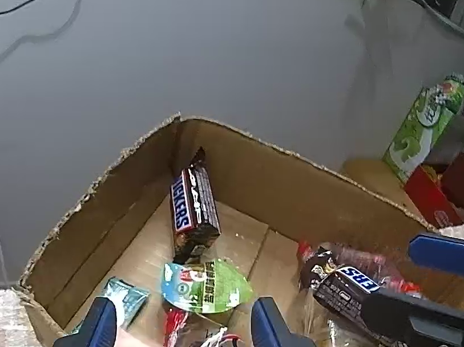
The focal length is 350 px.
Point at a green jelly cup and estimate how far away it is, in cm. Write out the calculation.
Location: (204, 286)
Edges: (161, 291), (250, 284)
Apparent size = √((250 - 161)² + (291 - 284)²) = 89 px
Physical size ≈ 5.2 cm
Distance = focal length · physical size / apparent size = 350 · 5.2 / 89 = 20.4 cm
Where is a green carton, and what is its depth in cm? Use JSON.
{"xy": [427, 127], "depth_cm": 70.0}
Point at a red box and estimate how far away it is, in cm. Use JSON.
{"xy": [459, 191], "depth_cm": 64.0}
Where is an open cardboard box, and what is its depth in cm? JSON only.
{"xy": [99, 191], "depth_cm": 17.8}
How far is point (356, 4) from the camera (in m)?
0.493
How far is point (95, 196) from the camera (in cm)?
17.4
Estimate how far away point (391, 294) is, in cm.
11.7
